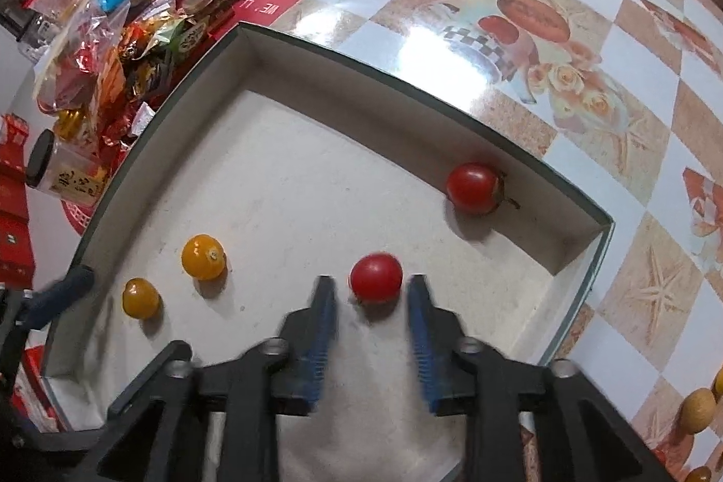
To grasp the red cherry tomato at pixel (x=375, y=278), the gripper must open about 2.0 cm.
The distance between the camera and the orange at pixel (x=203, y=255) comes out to 12.9 cm.
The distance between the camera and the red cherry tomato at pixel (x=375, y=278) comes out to 11.6 cm.
